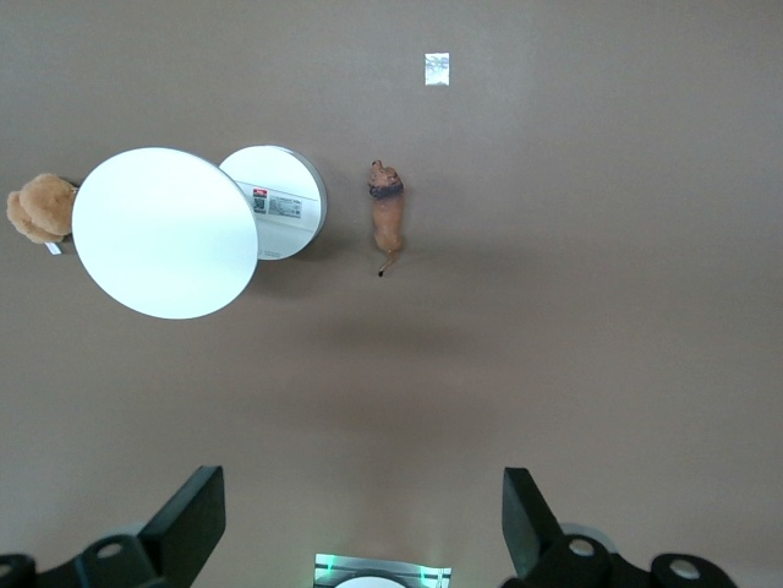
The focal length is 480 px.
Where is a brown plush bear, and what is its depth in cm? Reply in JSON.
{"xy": [42, 207], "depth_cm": 49.1}
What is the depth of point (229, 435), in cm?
61.9
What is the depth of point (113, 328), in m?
0.577
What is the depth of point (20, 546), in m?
0.689
